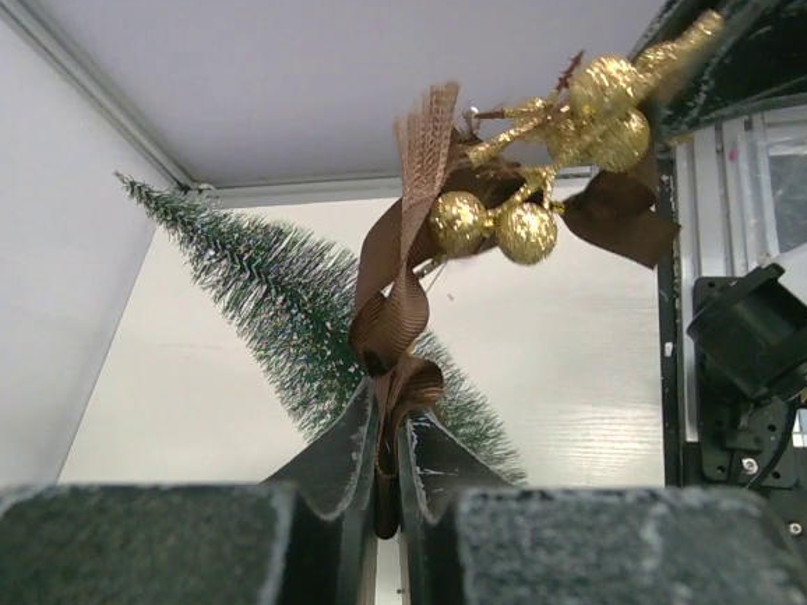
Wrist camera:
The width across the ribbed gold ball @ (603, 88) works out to 1.7 cm.
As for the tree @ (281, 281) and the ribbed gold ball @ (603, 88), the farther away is the tree.
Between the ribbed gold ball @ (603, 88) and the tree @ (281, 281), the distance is 19.6 cm.
